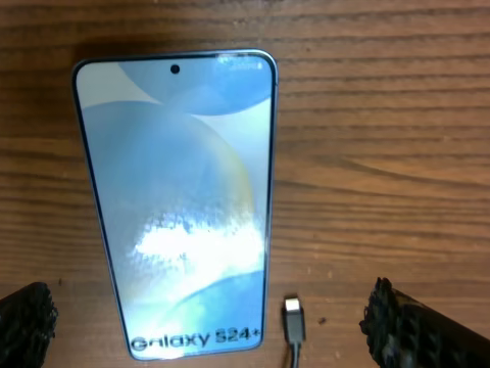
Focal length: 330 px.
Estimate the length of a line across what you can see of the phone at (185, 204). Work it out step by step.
True span ≈ 7.3 cm
Edges: (97, 211), (270, 198)
Span in pixels = √((270 - 97)² + (211 - 198)²) = 173 px
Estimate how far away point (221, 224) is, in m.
0.15
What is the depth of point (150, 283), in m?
0.16
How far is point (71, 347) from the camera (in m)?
0.18
